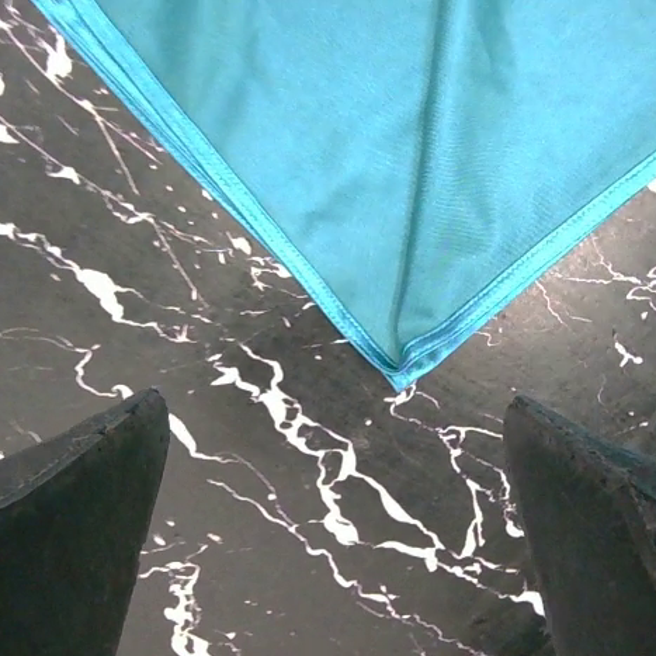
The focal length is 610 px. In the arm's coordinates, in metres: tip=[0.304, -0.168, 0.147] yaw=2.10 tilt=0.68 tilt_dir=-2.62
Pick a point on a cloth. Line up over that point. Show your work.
Cloth: pixel (417, 129)
Where the gripper would land: (336, 312)
Gap right in the image ≈ 0.035 m
Gap up in the image ≈ 0.079 m
Image right, in the arm's axes = (cos(yaw), sin(yaw)) = (cos(2.10), sin(2.10)) = (-0.505, 0.863)
Image up, in the arm's axes = (-sin(yaw), cos(yaw)) = (-0.863, -0.505)
Move = gap right * image right + gap up * image up = 0.035 * (-0.505, 0.863) + 0.079 * (-0.863, -0.505) = (-0.086, -0.010) m
Goal = tip + move = (0.304, -0.168) + (-0.086, -0.010) = (0.218, -0.178) m
Distance to move = sqrt((-0.086)^2 + (-0.010)^2) = 0.087 m
Lined up before the move (within 0.02 m)? 0.087 >= 0.02, so no
